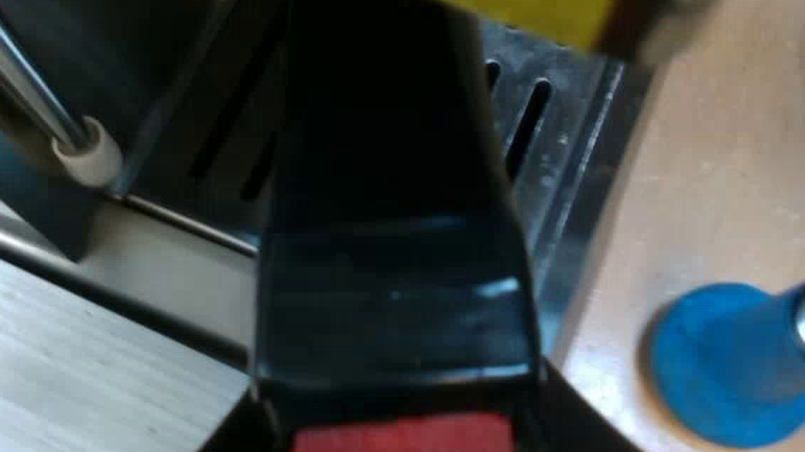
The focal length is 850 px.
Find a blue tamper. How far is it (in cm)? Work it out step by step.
Location: (732, 362)
Endpoints: (724, 283), (724, 447)
Size in pixels = 447 - 283 = 164 px
Real size: about 5.2 cm
Distance from the camera = focal length * real size / size in pixels = 850 * 5.2 / 164 = 27.0 cm
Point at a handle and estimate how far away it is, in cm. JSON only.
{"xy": [382, 219], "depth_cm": 8.3}
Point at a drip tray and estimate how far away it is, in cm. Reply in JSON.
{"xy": [565, 163], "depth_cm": 24.5}
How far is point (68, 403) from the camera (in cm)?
22.6
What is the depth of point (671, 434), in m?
0.270
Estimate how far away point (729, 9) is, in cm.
32.7
